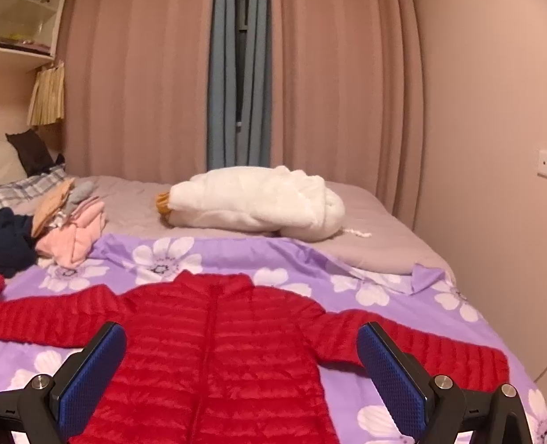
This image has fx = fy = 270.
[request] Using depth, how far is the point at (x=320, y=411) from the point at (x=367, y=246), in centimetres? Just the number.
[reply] 55.2
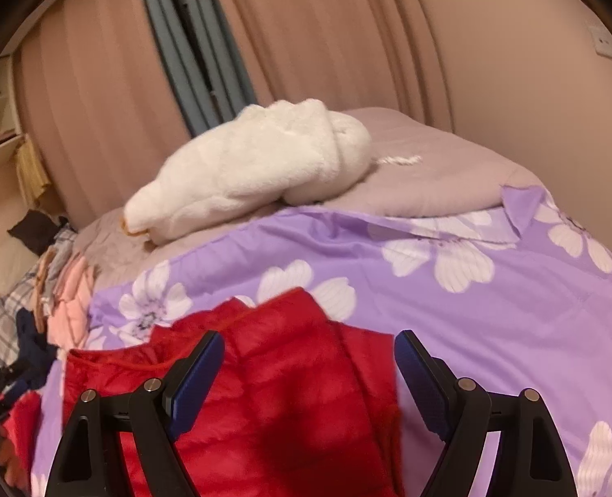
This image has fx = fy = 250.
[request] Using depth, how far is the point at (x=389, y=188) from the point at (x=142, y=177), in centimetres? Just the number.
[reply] 122.9
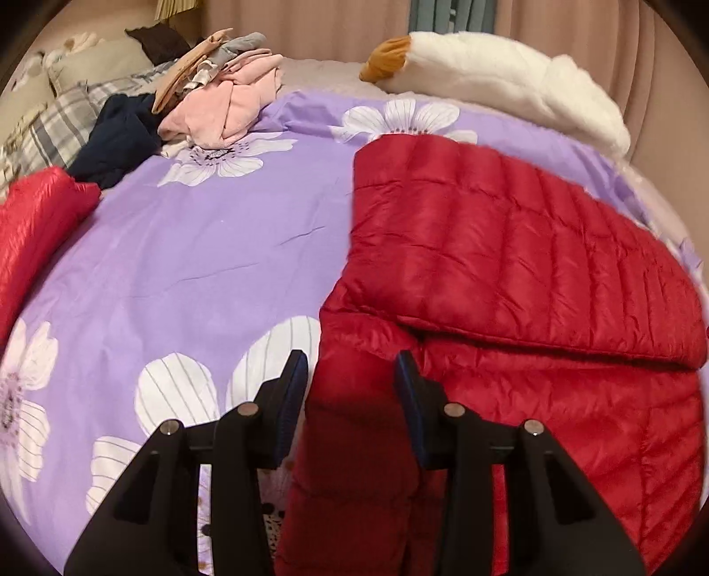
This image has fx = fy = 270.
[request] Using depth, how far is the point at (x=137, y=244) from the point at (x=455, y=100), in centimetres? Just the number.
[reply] 54.7
